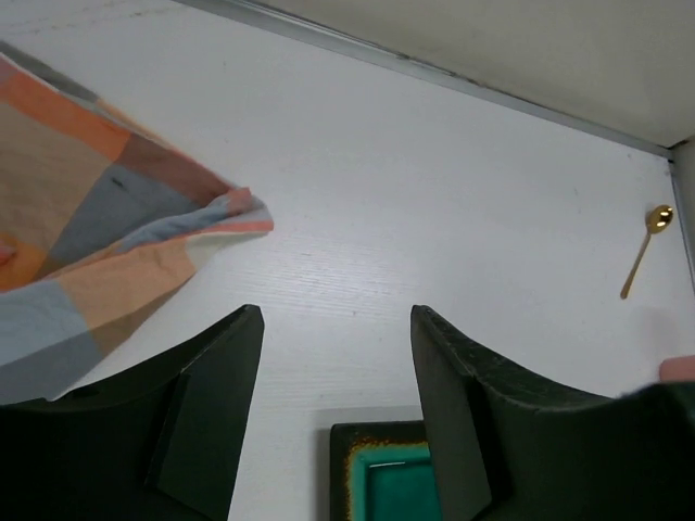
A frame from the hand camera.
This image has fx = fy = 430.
(1) Report the distance the cloth at x=112, y=217 lies ahead of the fingertips along the gripper's heading. (in cm)
Solution: roughly 18.6 centimetres
(2) Left/right offset of the cloth at x=112, y=217 with respect to the end effector in cm?
Solution: 20.3 centimetres left
